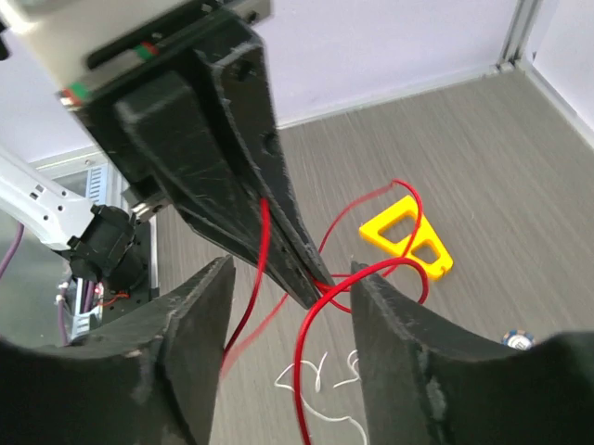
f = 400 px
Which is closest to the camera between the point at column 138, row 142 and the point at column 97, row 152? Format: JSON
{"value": "point at column 138, row 142"}
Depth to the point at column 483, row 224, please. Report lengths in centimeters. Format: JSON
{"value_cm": 57.7}
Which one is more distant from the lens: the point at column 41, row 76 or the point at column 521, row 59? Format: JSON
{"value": "point at column 521, row 59"}
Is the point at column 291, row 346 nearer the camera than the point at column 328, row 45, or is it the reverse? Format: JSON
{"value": "point at column 291, row 346"}
